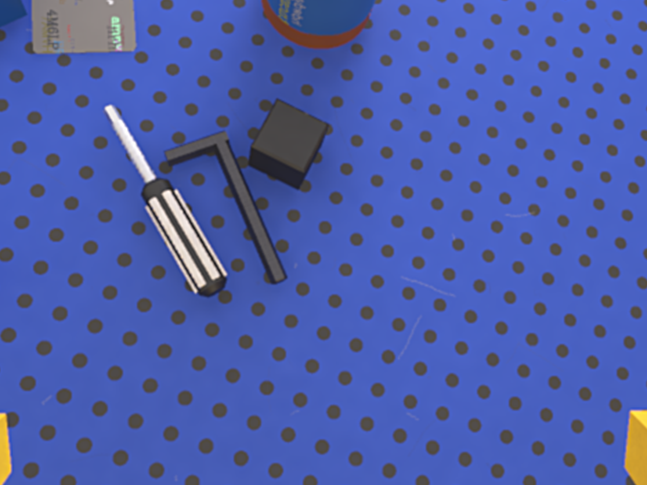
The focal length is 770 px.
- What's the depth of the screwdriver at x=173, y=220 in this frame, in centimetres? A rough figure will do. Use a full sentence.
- The screwdriver at x=173, y=220 has a depth from the camera of 39 cm.
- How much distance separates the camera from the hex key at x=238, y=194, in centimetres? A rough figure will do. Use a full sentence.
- The range from the camera to the hex key at x=238, y=194 is 41 cm.
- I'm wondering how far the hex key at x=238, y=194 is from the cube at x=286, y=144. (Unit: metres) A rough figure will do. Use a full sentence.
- A string stretched from the cube at x=286, y=144 to the hex key at x=238, y=194 would measure 0.04 m.
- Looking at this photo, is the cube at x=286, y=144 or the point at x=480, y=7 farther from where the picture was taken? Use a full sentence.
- Depth comparison of the cube at x=286, y=144 and the point at x=480, y=7: the farther is the point at x=480, y=7.
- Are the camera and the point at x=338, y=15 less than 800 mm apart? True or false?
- true
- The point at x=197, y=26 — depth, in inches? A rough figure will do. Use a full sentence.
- From where the picture was taken, the point at x=197, y=26 is about 17 in away.
